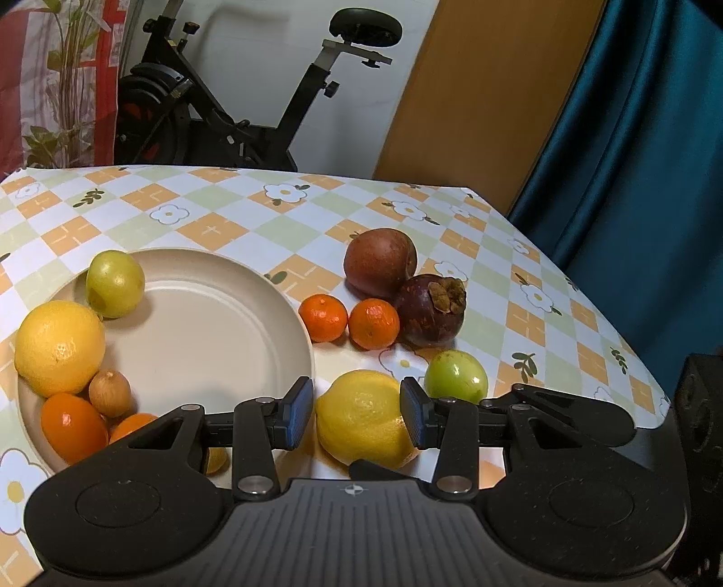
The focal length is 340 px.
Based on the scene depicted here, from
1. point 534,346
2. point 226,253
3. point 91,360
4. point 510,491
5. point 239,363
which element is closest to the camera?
point 510,491

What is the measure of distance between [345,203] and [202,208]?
0.624ft

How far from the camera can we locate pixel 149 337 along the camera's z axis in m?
0.20

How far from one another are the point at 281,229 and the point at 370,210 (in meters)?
0.15

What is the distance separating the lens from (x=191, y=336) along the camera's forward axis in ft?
0.70

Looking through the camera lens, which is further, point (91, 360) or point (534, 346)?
point (534, 346)

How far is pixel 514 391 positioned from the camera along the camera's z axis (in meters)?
0.19

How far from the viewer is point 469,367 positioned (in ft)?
0.71

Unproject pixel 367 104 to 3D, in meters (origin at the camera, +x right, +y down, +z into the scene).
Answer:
(0.041, -0.747, 1.099)

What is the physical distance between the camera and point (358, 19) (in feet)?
2.00

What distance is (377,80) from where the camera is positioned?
103.4 cm

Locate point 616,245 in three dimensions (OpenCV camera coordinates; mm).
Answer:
(470, -108, 471)

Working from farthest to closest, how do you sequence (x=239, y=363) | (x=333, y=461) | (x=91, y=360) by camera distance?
(x=239, y=363) → (x=333, y=461) → (x=91, y=360)

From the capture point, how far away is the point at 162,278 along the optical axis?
0.762 ft

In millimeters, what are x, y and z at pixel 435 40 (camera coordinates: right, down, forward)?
(150, -503, 482)

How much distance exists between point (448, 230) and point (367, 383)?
1.199 ft

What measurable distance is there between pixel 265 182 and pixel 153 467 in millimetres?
424

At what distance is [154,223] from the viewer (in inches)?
11.64

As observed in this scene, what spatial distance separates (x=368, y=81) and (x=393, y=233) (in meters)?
1.07

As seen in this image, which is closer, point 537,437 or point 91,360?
point 537,437

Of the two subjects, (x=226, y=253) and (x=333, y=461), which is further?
(x=226, y=253)

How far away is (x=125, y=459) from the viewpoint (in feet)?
0.20

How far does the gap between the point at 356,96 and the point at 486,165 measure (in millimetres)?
704
